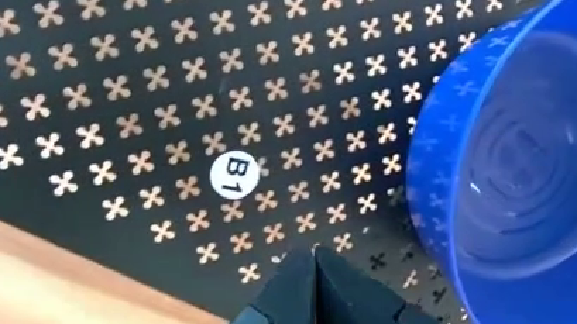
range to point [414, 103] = 157 millimetres.
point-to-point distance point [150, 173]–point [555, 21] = 139 millimetres.
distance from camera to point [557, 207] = 179 millimetres.
